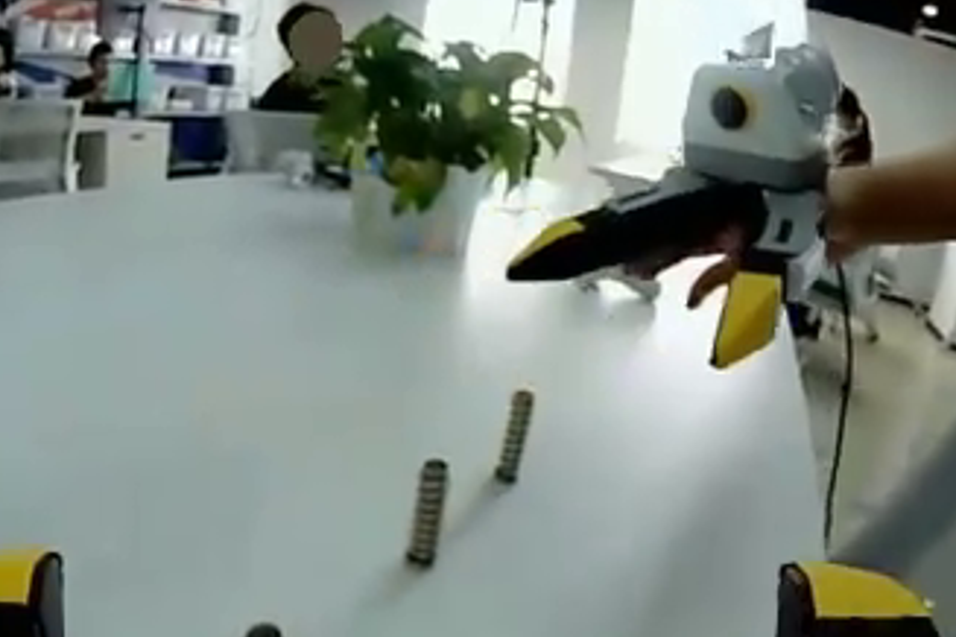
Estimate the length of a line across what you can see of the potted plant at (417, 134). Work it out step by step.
Physical size ≈ 29.4 cm
Edge pixels: (355, 198), (496, 54)
Size in the image = √((496 − 355)² + (198 − 54)²) = 202 px
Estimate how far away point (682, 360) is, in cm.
58.4
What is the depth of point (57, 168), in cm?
249.5
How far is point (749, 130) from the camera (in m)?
0.287
